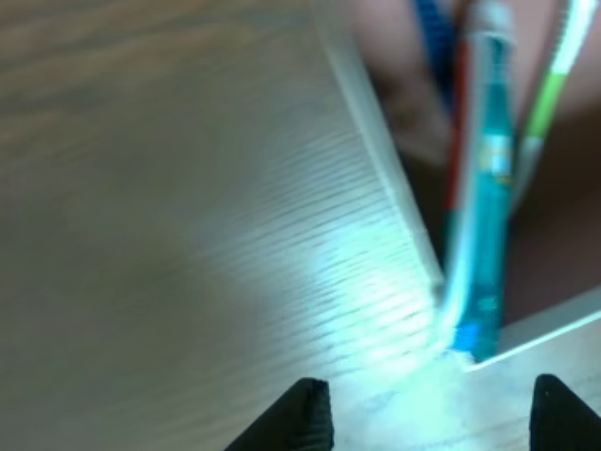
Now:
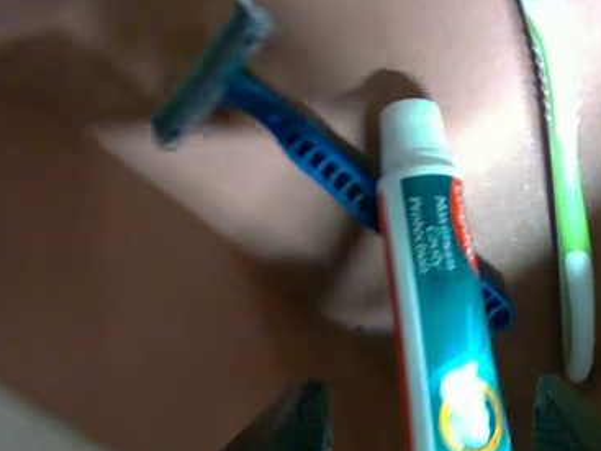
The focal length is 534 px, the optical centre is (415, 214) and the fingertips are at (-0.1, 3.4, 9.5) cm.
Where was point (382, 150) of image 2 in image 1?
[471, 19]
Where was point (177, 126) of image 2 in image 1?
out of view
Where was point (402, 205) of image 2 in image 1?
[488, 47]
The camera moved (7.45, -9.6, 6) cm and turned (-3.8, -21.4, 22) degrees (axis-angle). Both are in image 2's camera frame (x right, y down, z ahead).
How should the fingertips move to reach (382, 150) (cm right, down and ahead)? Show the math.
In image 1: (471, 19)
Lens distortion: small
Corrected for the turn = (471, 19) rotated by (3.8, 21.4, -22) degrees = (592, -90)
Disparity in y = -90 - 150 = -240 px
Pixels from centre = -90 - 214 = -304 px
Depth = (focal length * move down - pixels from centre * move ahead) / disparity = (534 * (-9.6) - (-304) * 6) / (-240) = (-5126.4 - (-1824)) / (-240) = -3302.4 / (-240) = 13.8 cm
Right of the camera = (x - centre x) * depth / focal length = (382 - 415) * 13.8 / 534 = -0.9 cm
Down from the camera = (y - centre y) * depth / focal length = (150 - 214) * 13.8 / 534 = -1.7 cm
Offset = (right, down, depth) - fingertips = (-0.9, -1.7, 13.8) - (-0.1, 3.4, 9.5) = (-0.8, -5.1, 4.3) cm
Would the fingertips close on that exact spot? no
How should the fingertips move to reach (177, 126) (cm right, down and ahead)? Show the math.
In image 1: out of view, so can't triangulate
Depth by eye ≈ 13.6 cm
Right of the camera = (x - centre x) * depth / focal length = (177 - 415) * 13.6 / 534 = -6.1 cm
Down from the camera = (y - centre y) * depth / focal length = (126 - 214) * 13.6 / 534 = -2.2 cm
Offset = (right, down, depth) - fingertips = (-6.1, -2.2, 13.6) - (-0.1, 3.4, 9.5) = (-6.0, -5.6, 4.1) cm
Would the fingertips close on that exact spot? no
